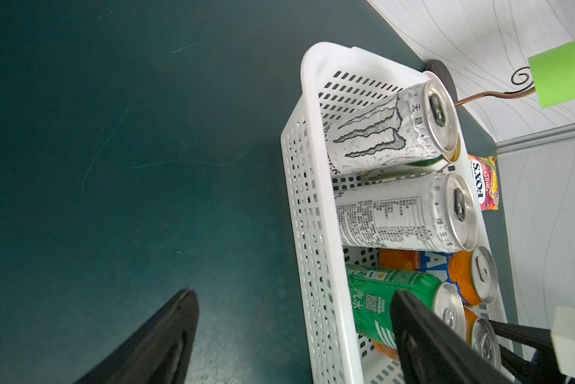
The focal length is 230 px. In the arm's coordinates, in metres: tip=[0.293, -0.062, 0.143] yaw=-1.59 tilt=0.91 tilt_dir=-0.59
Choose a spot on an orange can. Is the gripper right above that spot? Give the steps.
Orange can: pixel (468, 269)
Spot straight below the gripper: (210, 268)
Gap right in the picture ≈ 0.217 m
Gap up in the picture ≈ -0.005 m
Picture right, in the arm's axes = (cos(yaw), sin(yaw)) = (cos(-1.59), sin(-1.59)) = (-0.019, -1.000)
Picture up, in the arm's axes = (-sin(yaw), cos(yaw)) = (1.000, -0.019)
Move = gap right × picture right + gap up × picture up = 0.217 × (-0.019, -1.000) + (-0.005) × (1.000, -0.019) = (-0.009, -0.217) m
Target = tip + move = (0.293, -0.062) + (-0.009, -0.217) = (0.284, -0.279) m
Distance to move = √((-0.009)² + (-0.217)²) = 0.217 m
Lined up (within 0.02 m)? 0.217 ≥ 0.02, so no
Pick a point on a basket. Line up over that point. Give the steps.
Basket: pixel (347, 78)
Spot straight below the gripper: (210, 268)
Gap right in the picture ≈ 0.087 m
Gap up in the picture ≈ 0.160 m
Picture right, in the arm's axes = (cos(yaw), sin(yaw)) = (cos(-1.59), sin(-1.59)) = (-0.019, -1.000)
Picture up, in the arm's axes = (-sin(yaw), cos(yaw)) = (1.000, -0.019)
Move = gap right × picture right + gap up × picture up = 0.087 × (-0.019, -1.000) + 0.160 × (1.000, -0.019) = (0.158, -0.090) m
Target = tip + move = (0.293, -0.062) + (0.158, -0.090) = (0.451, -0.152) m
Distance to move = √(0.158² + (-0.090)²) = 0.182 m
Lined up to begin with (within 0.02 m)? 0.182 ≥ 0.02, so no
